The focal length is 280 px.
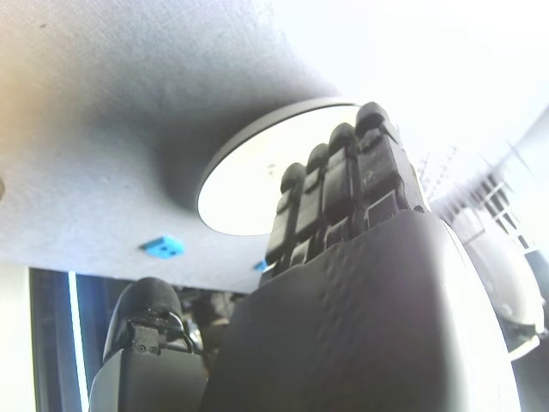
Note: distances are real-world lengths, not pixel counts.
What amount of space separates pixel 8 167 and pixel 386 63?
0.250 metres

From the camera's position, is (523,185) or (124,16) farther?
(523,185)

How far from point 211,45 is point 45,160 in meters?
0.122

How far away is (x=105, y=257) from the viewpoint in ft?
0.978

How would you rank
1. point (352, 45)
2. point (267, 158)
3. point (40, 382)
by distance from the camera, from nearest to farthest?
point (352, 45)
point (267, 158)
point (40, 382)

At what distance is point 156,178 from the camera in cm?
21.8

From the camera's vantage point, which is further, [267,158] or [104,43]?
[267,158]

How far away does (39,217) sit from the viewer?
207 millimetres

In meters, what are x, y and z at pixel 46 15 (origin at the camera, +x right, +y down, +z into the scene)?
(-0.097, -0.081, 0.107)

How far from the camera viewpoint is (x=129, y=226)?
0.862ft

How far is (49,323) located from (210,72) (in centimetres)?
52.5

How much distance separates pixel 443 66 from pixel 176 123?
21.2 centimetres

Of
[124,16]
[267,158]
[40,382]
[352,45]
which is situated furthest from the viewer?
[40,382]

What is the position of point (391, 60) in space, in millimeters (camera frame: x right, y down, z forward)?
(70, -113, 201)

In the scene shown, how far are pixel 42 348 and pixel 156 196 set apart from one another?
15.66 inches

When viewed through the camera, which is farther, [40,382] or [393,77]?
[40,382]

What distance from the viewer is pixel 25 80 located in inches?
4.89

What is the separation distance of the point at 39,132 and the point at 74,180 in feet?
0.151

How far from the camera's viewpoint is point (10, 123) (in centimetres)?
13.8

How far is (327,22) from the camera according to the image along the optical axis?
0.517ft

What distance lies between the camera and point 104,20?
0.384 feet

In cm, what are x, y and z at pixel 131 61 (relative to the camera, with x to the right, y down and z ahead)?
(-7.9, -7.7, 13.6)

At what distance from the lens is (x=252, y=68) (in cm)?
16.4
